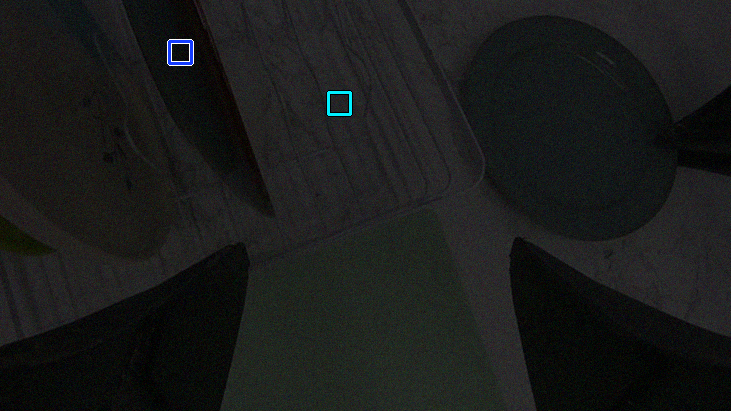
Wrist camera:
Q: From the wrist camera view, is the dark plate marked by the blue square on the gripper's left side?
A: yes
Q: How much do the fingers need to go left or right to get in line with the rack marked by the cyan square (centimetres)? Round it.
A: 3 centimeters to the left
